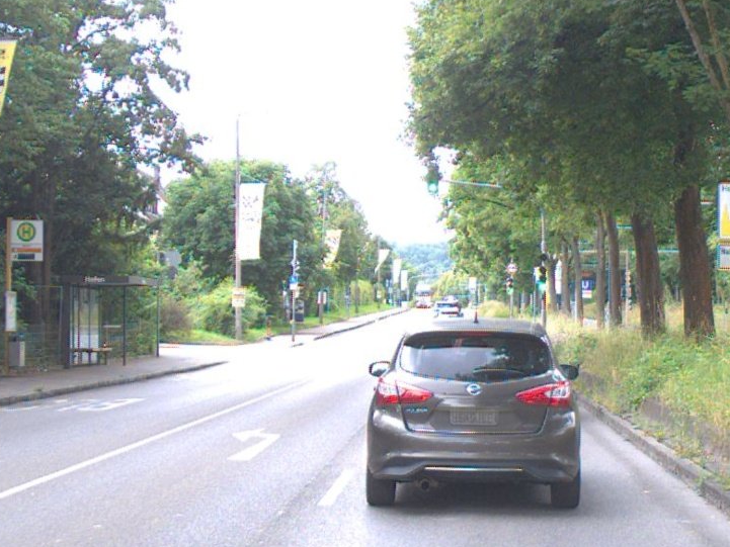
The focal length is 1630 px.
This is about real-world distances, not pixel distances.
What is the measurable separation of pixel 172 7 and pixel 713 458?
3169cm

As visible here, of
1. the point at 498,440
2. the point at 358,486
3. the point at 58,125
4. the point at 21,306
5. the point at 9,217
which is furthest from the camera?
the point at 9,217

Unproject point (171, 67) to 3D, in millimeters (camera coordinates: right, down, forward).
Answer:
(-5234, -5369, 45352)

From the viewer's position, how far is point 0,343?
40.8 metres

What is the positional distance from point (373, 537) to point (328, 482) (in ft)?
12.2

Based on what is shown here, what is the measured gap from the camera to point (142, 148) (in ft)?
154

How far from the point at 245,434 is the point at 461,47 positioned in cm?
758

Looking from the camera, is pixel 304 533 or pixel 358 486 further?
pixel 358 486

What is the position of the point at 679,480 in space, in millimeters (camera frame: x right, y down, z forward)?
(3043, 1916, 15587)

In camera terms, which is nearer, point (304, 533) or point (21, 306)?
point (304, 533)

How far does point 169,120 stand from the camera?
143 ft

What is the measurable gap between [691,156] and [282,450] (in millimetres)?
13373

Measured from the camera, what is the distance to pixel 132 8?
44.0 meters

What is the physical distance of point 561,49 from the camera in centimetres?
3228

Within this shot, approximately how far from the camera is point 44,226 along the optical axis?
39.2 metres

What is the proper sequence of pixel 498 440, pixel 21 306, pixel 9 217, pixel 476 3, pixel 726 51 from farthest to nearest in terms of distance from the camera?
pixel 9 217
pixel 21 306
pixel 726 51
pixel 476 3
pixel 498 440

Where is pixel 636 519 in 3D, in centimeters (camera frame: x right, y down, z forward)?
(211, 183, 1260)

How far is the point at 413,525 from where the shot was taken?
12246mm

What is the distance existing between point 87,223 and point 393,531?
3457 centimetres

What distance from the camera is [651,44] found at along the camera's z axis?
27943 mm

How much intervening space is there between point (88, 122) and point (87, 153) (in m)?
6.57

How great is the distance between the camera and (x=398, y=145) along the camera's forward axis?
34195 mm

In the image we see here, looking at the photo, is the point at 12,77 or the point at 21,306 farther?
the point at 21,306
